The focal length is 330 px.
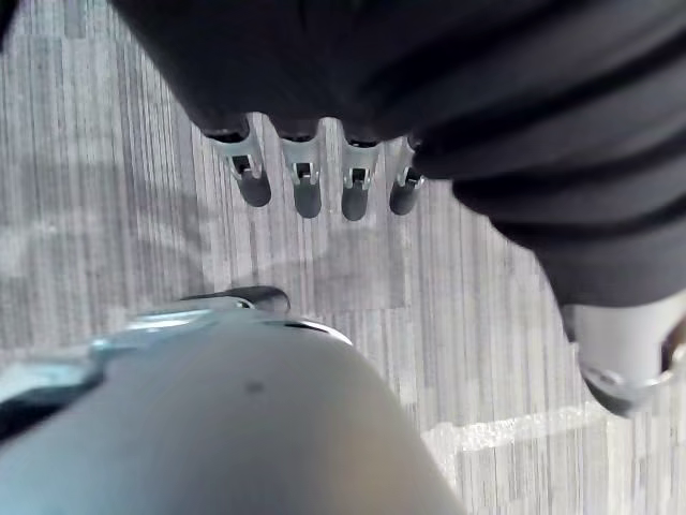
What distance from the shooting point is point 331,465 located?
0.090 m

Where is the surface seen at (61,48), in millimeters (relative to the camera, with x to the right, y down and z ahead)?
(-439, -347, 498)

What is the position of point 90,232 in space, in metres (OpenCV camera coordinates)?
(-0.412, -0.071, 0.528)

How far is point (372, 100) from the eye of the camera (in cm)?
6.7

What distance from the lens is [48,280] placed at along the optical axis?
1.696ft

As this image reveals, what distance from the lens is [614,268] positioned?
69mm

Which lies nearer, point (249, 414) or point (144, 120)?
point (249, 414)

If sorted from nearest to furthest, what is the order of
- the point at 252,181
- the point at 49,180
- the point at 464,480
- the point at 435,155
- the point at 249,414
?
the point at 435,155 < the point at 249,414 < the point at 252,181 < the point at 49,180 < the point at 464,480

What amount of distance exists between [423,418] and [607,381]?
645 millimetres

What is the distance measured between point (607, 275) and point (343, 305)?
0.566 metres

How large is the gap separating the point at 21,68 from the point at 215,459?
2.316 feet

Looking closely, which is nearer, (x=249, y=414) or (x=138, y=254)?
(x=249, y=414)

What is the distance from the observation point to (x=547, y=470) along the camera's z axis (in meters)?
0.790

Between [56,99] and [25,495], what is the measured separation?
0.637 metres

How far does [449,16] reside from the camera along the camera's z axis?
1.77 inches

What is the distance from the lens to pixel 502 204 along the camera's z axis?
2.72 inches

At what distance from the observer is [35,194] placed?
19.89 inches

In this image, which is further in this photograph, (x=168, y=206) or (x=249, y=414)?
(x=168, y=206)

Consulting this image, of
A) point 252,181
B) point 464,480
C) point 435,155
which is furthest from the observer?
point 464,480

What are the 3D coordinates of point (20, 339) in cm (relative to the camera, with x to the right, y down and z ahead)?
(-51.2, 9.7, 51.3)

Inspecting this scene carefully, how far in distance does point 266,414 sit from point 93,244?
0.582 meters

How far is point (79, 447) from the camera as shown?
0.307 ft

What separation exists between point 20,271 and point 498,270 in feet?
2.789
